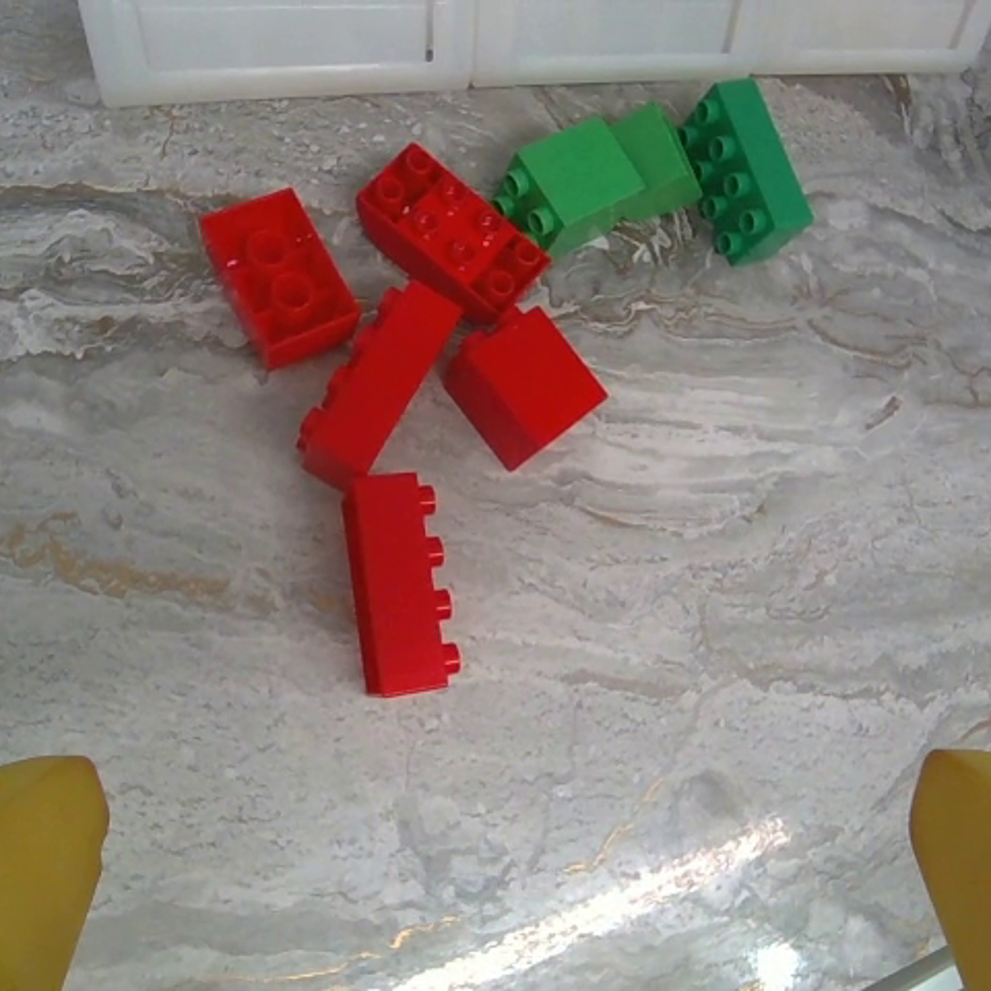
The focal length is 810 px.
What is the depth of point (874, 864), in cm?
29.0
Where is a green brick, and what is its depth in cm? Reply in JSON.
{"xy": [756, 207], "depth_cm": 30.7}
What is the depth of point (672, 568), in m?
0.293
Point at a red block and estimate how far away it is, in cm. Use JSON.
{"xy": [288, 294], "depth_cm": 25.2}
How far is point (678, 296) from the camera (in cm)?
32.0
